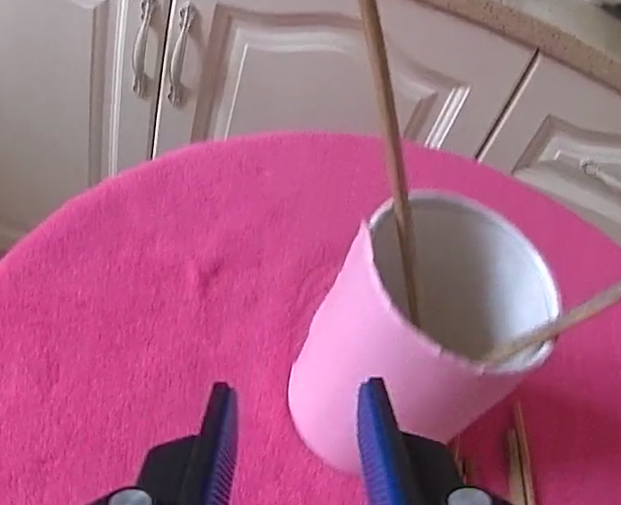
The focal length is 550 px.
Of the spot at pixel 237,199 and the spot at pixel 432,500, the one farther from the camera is the spot at pixel 237,199.
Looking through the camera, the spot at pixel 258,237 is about 31.6 centimetres away.
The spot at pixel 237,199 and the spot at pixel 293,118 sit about 35.7 centimetres from each other.
